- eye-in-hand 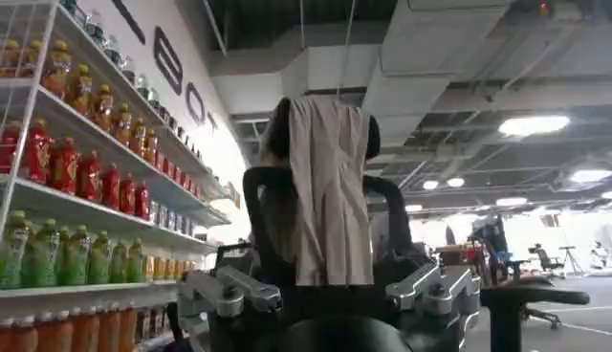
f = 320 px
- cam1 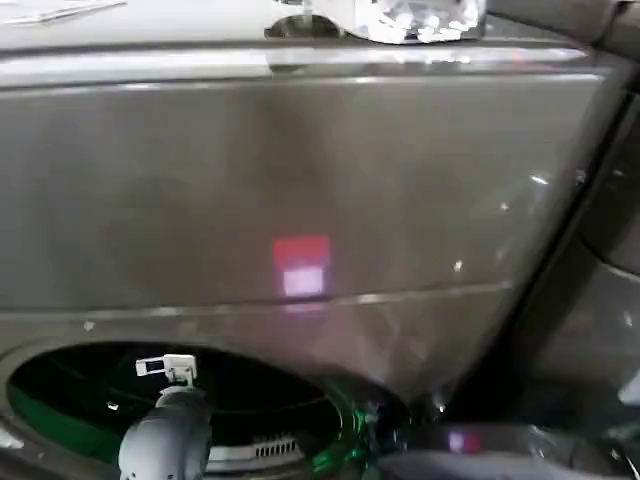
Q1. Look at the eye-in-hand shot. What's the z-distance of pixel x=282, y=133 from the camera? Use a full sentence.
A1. In camera coordinates, pixel x=282, y=133 has a depth of 0.498 m.

